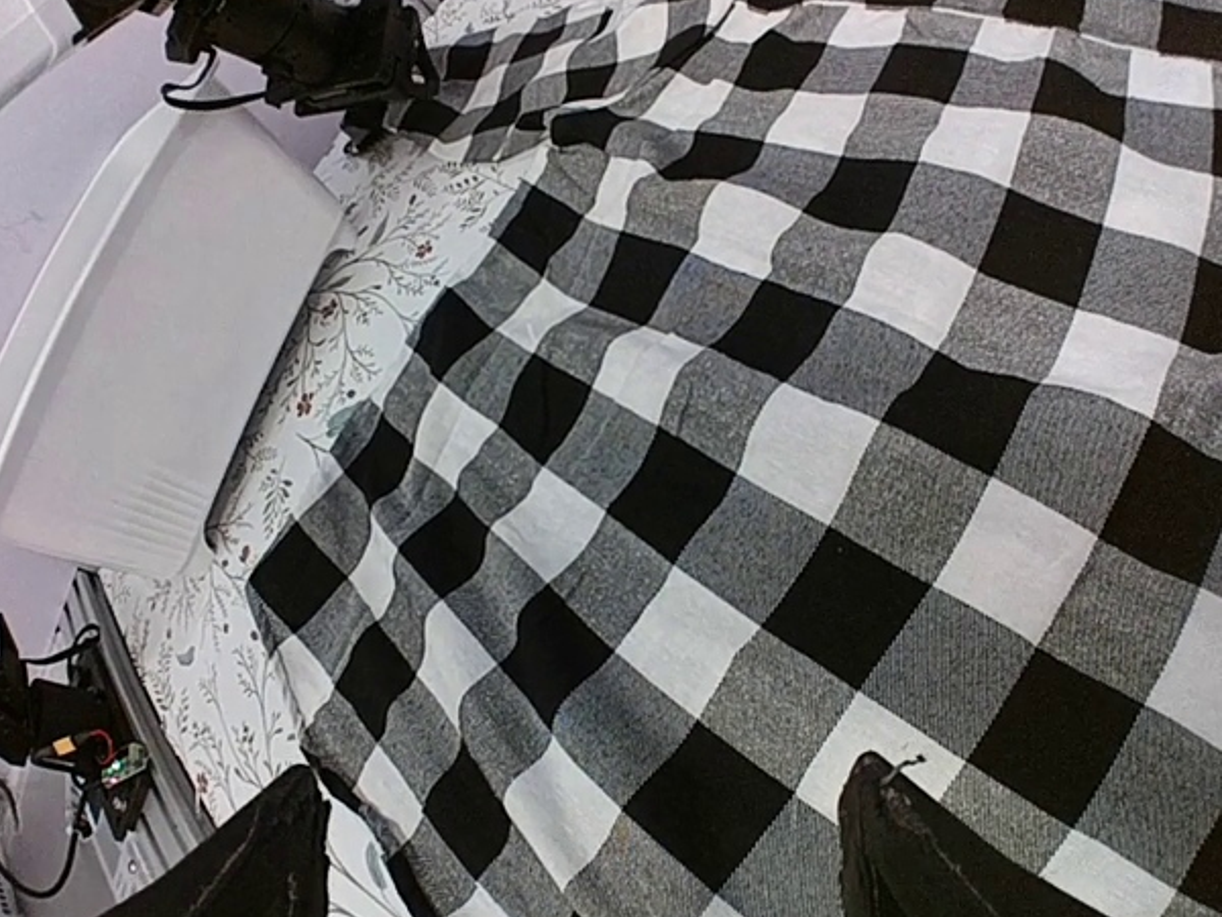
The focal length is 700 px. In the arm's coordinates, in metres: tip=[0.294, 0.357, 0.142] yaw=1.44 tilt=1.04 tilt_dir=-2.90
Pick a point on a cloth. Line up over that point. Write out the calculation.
Cloth: at (799, 455)
Where the gripper would land: (801, 781)
Error right in the picture ≈ 0.014 m
Error up in the picture ≈ 0.105 m
Picture right, in the arm's axes = (cos(yaw), sin(yaw)) = (cos(1.44), sin(1.44)) = (0.130, 0.991)
Picture up, in the arm's axes = (-sin(yaw), cos(yaw)) = (-0.991, 0.130)
Move = error right × picture right + error up × picture up = 0.014 × (0.130, 0.991) + 0.105 × (-0.991, 0.130) = (-0.102, 0.028) m
Goal = tip + move = (0.294, 0.357) + (-0.102, 0.028) = (0.192, 0.385) m
Distance to move = √((-0.102)² + 0.028²) = 0.106 m
Lined up before the move (within 0.02 m)? 0.106 ≥ 0.02, so no
